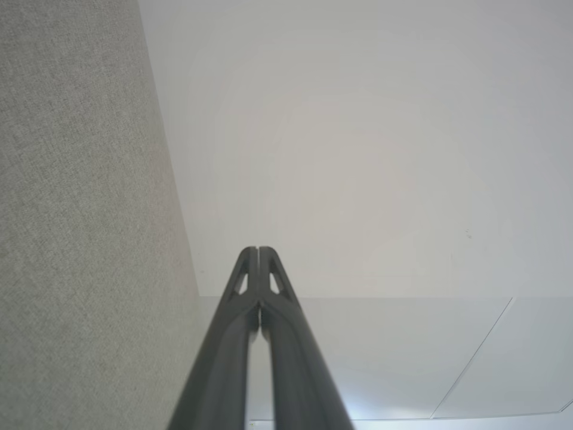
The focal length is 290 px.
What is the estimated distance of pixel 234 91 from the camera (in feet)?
1.505

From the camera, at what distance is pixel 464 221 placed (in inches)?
21.07

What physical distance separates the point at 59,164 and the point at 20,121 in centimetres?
3.6

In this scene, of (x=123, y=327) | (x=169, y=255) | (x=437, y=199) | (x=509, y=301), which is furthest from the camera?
(x=509, y=301)

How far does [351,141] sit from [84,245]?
40.7 centimetres

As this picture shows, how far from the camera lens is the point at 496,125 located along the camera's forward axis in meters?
0.452

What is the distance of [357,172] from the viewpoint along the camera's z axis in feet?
1.672

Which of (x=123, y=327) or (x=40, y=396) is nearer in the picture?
(x=40, y=396)

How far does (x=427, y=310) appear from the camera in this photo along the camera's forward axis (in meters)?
0.694

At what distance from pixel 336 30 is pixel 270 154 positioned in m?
0.204

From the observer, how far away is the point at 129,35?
0.972ft

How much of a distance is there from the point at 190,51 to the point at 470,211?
53.1 centimetres

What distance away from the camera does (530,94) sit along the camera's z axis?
0.433 meters

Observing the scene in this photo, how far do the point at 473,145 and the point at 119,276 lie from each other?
0.513m

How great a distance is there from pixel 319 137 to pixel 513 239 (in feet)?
1.327

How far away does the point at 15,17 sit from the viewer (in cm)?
14.2

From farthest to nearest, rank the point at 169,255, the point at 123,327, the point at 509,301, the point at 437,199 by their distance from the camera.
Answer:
the point at 509,301 → the point at 437,199 → the point at 169,255 → the point at 123,327

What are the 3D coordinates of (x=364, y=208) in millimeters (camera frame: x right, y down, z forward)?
(140, -12, 541)

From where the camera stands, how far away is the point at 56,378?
0.529ft

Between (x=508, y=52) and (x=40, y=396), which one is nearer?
(x=40, y=396)

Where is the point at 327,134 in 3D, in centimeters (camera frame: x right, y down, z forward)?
(6.6, -13.1, 48.5)

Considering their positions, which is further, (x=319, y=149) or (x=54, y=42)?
(x=319, y=149)

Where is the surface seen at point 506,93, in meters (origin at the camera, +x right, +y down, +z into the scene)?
(0.310, -0.172, 0.430)
